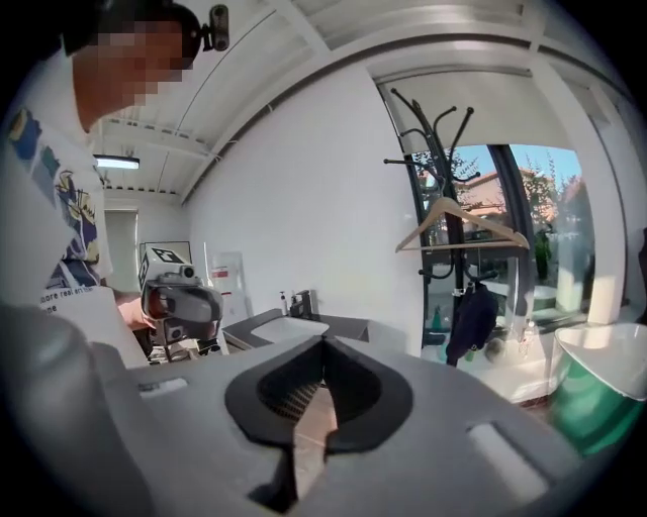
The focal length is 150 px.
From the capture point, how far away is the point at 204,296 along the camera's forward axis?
196mm

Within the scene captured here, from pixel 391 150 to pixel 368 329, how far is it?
1.03 meters

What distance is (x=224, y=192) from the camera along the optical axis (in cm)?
164.3

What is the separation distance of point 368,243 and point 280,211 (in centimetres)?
72.5

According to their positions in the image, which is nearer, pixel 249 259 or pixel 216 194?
pixel 249 259

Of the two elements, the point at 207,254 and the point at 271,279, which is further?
the point at 207,254

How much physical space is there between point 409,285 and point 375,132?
2.957ft

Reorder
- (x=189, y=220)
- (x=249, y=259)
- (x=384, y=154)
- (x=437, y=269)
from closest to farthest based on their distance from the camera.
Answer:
1. (x=384, y=154)
2. (x=437, y=269)
3. (x=249, y=259)
4. (x=189, y=220)

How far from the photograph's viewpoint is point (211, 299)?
0.18m

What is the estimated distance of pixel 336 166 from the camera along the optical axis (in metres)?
0.88

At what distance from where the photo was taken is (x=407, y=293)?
717mm

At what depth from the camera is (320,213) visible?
3.121ft

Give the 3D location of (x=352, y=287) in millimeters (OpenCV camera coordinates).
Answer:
(163, 168, 873)

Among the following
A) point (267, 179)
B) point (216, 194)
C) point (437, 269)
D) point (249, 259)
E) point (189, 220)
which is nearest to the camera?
point (437, 269)

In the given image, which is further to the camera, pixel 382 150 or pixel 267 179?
pixel 267 179

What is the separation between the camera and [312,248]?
99.6 cm

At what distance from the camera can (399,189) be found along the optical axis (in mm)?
705

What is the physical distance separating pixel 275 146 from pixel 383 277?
138.7 centimetres

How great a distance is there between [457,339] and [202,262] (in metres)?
3.06

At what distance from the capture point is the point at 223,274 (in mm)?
1339

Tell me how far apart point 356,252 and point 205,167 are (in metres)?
2.58

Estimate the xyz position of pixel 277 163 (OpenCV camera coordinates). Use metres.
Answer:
(-0.399, -0.815, 1.142)

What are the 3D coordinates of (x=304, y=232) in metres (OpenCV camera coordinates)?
(-0.134, -0.177, 1.023)
